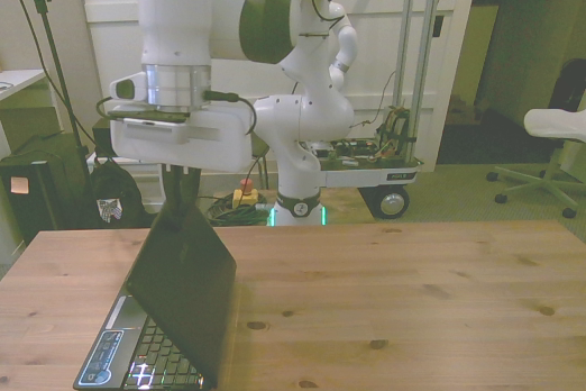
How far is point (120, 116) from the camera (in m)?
0.587
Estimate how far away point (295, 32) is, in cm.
54.8
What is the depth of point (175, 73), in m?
0.513
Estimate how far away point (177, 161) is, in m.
0.585
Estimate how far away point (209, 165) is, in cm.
56.9
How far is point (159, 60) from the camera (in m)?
0.509
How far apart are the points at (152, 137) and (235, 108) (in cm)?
12.2
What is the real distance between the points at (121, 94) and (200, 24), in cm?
13.3
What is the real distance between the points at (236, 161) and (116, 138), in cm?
17.9
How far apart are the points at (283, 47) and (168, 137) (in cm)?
18.3
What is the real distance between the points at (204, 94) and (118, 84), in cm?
11.3
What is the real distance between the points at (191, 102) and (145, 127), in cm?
8.7
